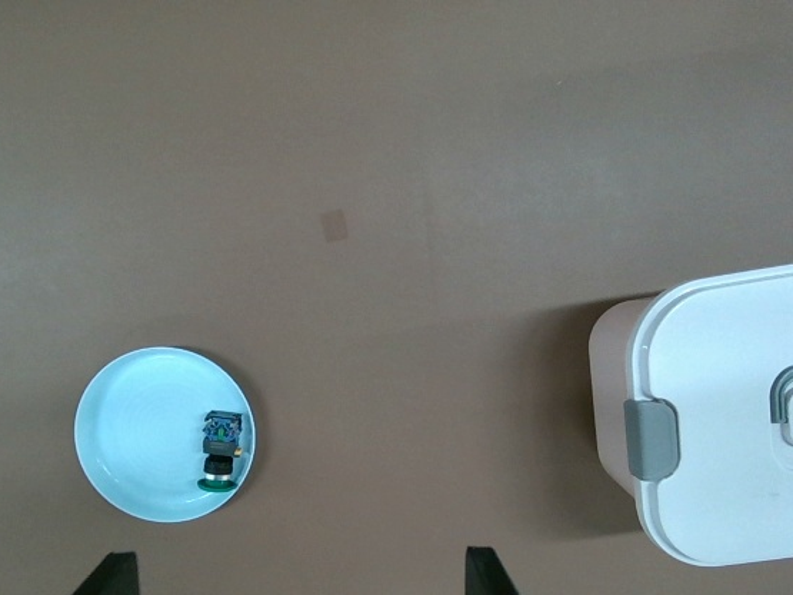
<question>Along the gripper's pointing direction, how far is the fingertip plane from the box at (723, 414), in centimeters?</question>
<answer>approx. 25.7 centimeters</answer>
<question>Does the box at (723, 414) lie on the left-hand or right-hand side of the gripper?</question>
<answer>right</answer>
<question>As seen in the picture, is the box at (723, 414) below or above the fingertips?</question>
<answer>above</answer>
